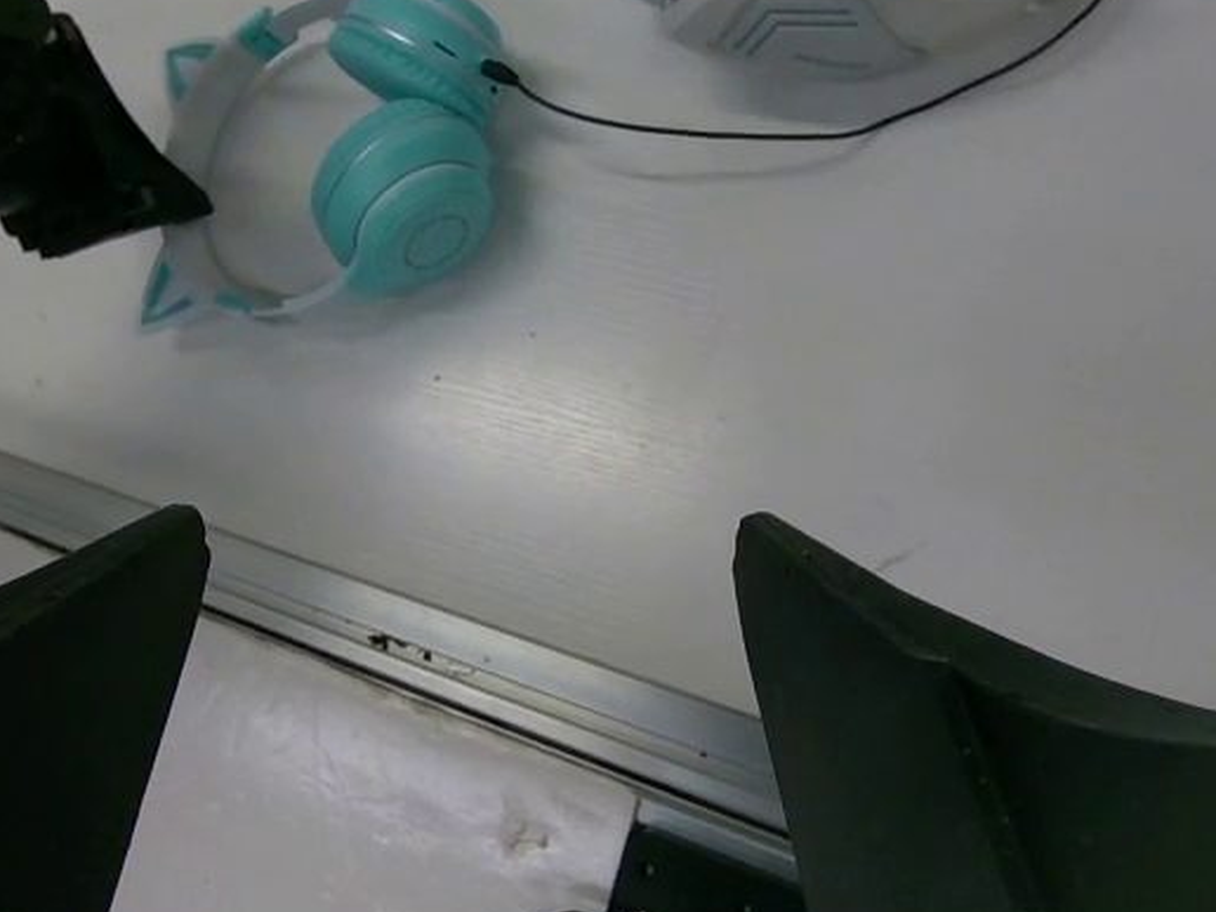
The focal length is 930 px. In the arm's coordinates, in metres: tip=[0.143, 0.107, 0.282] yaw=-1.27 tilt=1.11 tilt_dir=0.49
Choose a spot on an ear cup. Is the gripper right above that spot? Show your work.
Ear cup: pixel (399, 182)
Where the gripper would land: (715, 573)
Offset right in the picture ≈ -0.116 m
Offset up in the picture ≈ 0.164 m
Picture right, in the arm's axes = (cos(yaw), sin(yaw)) = (cos(-1.27), sin(-1.27)) = (0.296, -0.955)
Picture up, in the arm's axes = (-sin(yaw), cos(yaw)) = (0.955, 0.296)
Move = offset right * picture right + offset up * picture up = -0.116 * (0.296, -0.955) + 0.164 * (0.955, 0.296) = (0.122, 0.159) m
Target = tip + move = (0.143, 0.107) + (0.122, 0.159) = (0.265, 0.266) m
Distance to move = sqrt(0.122^2 + 0.159^2) = 0.200 m
Lined up (within 0.02 m)? 0.200 >= 0.02, so no
